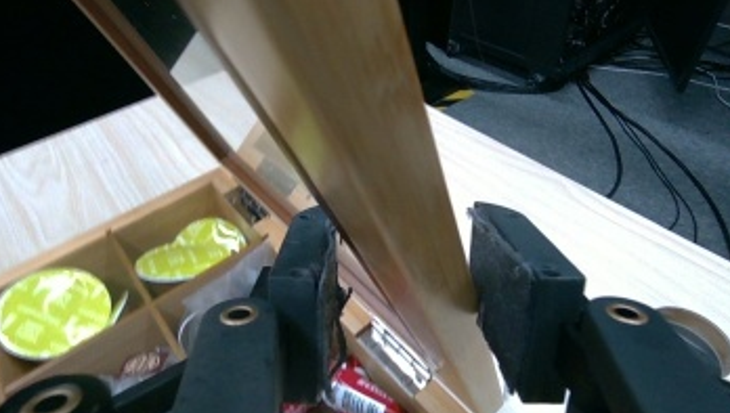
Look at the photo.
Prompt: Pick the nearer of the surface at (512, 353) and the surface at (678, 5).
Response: From the camera's viewpoint, the closer of the surface at (512, 353) and the surface at (678, 5) is the surface at (512, 353).

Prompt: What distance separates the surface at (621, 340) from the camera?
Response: Measured from the camera, the surface at (621, 340) is 6 cm away.

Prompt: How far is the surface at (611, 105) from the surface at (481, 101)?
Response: The straight-line distance between the surface at (611, 105) and the surface at (481, 101) is 44 cm.

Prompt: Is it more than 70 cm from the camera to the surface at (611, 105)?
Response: yes

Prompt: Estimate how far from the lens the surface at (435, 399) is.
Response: The distance from the camera to the surface at (435, 399) is 19 cm.

